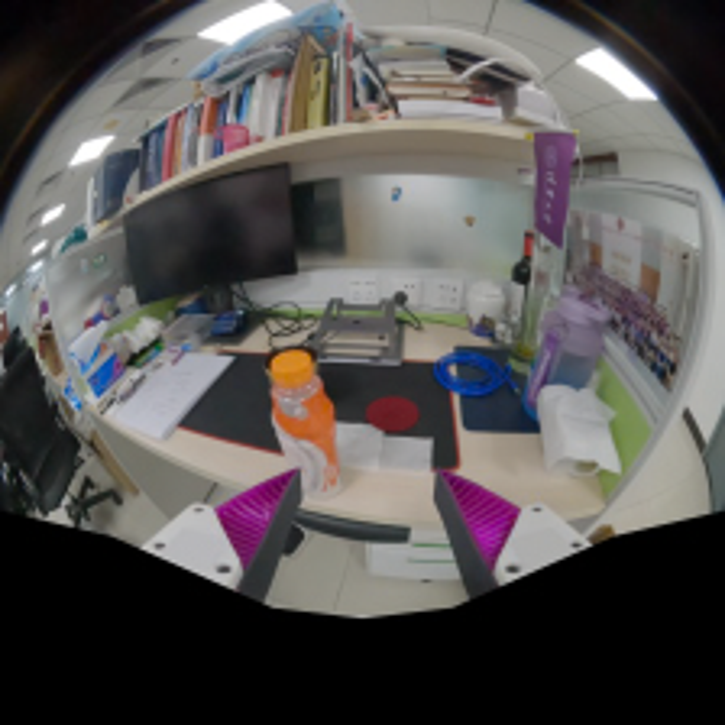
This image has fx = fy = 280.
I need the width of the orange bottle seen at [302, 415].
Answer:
6.5 centimetres
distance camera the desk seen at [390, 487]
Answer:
36.1 centimetres
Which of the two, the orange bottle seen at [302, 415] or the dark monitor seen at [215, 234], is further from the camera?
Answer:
the dark monitor
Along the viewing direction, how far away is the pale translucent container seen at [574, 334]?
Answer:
30.3 centimetres
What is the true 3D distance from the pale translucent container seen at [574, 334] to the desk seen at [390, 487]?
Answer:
33.0 centimetres
